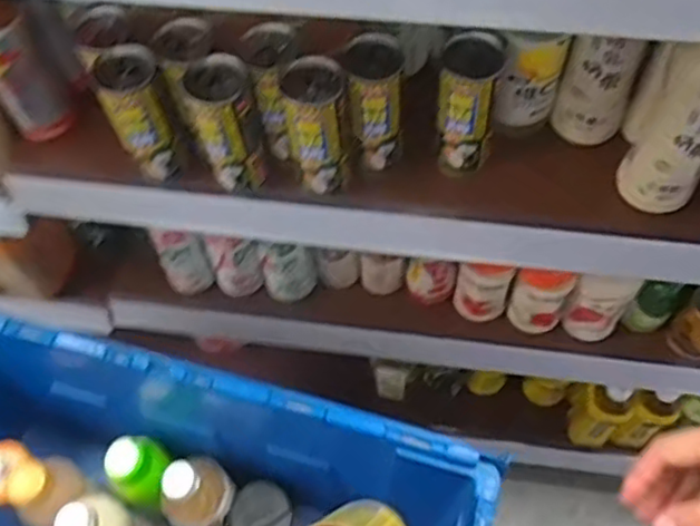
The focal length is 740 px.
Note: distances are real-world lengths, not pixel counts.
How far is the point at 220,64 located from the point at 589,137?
34.0cm

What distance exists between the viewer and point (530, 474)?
3.913 ft

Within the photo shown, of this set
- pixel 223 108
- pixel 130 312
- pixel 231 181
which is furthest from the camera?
pixel 130 312

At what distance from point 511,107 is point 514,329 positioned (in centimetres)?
33.9

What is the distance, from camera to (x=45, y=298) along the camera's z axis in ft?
3.25

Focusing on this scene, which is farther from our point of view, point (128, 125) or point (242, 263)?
point (242, 263)

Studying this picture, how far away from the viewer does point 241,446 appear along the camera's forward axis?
728 millimetres

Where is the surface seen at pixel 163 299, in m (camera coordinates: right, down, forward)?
(-0.259, 0.050, 1.035)

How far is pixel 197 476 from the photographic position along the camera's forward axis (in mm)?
713

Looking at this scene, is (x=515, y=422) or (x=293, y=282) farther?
(x=515, y=422)

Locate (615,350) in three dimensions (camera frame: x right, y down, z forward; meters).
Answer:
(0.327, 0.108, 0.917)

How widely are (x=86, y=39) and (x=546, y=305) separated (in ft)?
1.86

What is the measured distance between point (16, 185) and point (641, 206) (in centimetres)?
58.4

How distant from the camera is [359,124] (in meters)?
0.64

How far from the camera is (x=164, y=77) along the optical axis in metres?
0.64

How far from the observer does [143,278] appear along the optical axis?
102.8cm

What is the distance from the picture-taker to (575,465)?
1.17 m

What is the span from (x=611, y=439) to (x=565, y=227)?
22.49 inches

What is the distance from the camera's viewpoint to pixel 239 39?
62.5cm

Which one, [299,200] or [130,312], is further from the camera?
[130,312]

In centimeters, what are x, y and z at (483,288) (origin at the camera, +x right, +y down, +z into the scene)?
(15.5, 2.9, 86.5)

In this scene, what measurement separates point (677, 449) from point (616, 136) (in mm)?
363

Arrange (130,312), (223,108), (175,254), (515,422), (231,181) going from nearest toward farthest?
(223,108) → (231,181) → (175,254) → (130,312) → (515,422)
